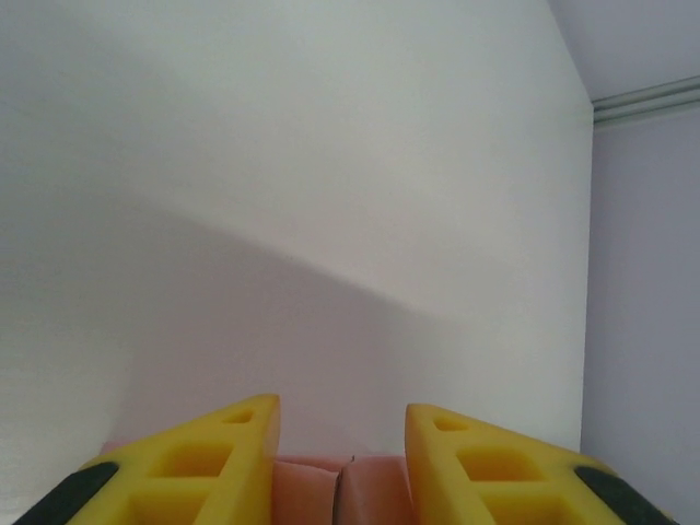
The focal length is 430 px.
### quick q: the pink card located at (339, 494) farther from cam than point (555, 295)?
Nope.

### Could you estimate how far point (698, 373) is from the camera?
584 mm.

### Check whether point (531, 166) lies at a greater depth than point (190, 175).
Yep.

### Camera-to-point (291, 339) range?
199 mm.

